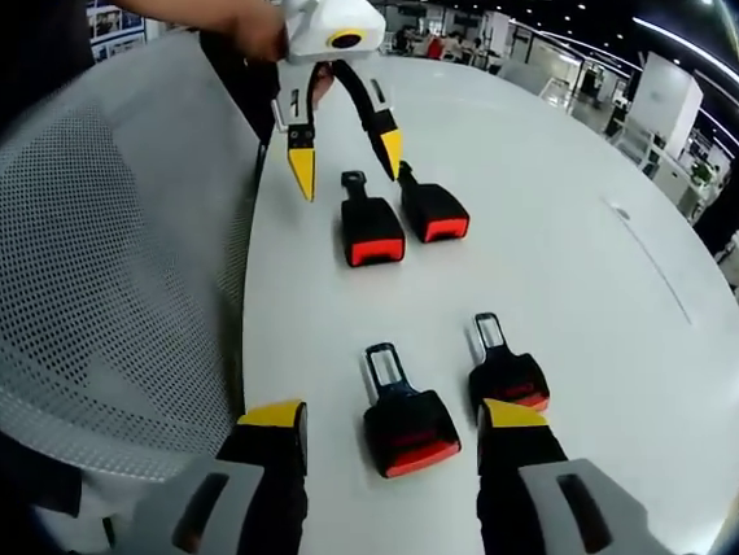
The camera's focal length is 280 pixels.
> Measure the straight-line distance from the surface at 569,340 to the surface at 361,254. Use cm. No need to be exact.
21 centimetres
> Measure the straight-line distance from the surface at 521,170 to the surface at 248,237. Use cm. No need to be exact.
43 centimetres
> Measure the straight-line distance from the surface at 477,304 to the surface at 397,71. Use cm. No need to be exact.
103 centimetres
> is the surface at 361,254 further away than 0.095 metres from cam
yes
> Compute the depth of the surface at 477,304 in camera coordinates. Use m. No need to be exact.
0.22 metres
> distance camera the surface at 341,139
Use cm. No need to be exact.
41 centimetres
